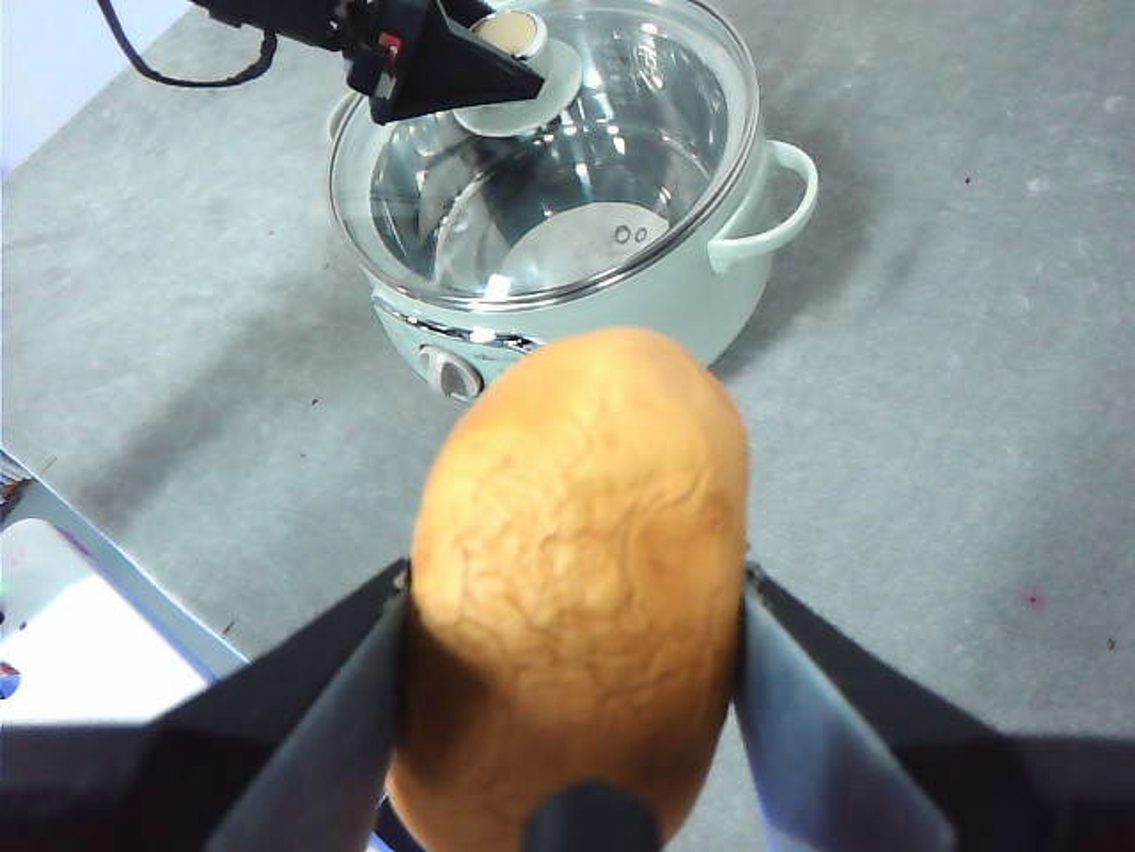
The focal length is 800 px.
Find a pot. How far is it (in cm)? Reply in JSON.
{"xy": [600, 203], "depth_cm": 55.7}
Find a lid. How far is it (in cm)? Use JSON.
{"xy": [463, 217], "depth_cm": 53.3}
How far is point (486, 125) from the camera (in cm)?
40.3
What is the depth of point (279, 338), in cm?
59.6
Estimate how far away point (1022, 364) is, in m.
0.453
